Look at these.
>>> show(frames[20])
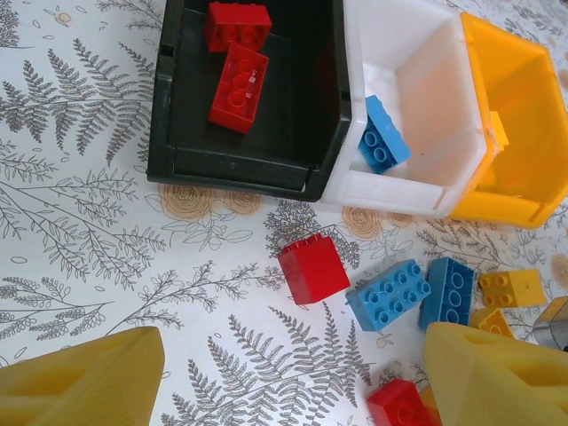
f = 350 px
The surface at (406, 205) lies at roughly 27.9 cm from the camera.
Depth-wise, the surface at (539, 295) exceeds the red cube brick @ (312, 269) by 7.4 cm.
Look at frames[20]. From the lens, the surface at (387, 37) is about 32.3 cm away.
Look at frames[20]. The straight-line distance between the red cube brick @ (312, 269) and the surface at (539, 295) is 22.6 cm.
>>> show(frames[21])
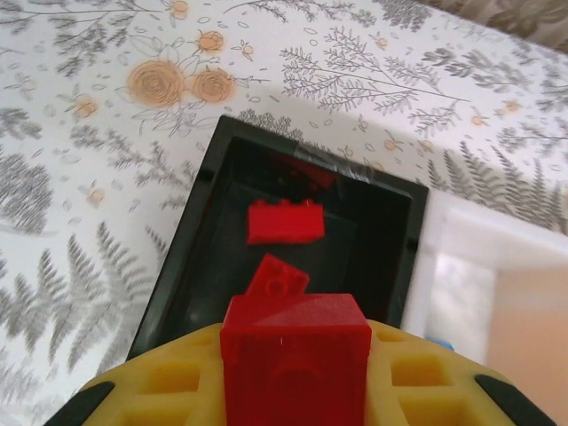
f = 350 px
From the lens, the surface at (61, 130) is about 23.9 cm away.
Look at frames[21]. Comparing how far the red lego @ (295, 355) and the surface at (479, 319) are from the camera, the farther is the surface at (479, 319).
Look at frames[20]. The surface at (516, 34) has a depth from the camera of 48.9 cm.
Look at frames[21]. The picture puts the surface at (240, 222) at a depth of 24.5 cm.
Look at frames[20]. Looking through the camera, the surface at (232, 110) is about 25.7 cm away.
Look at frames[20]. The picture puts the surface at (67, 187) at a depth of 22.2 cm.
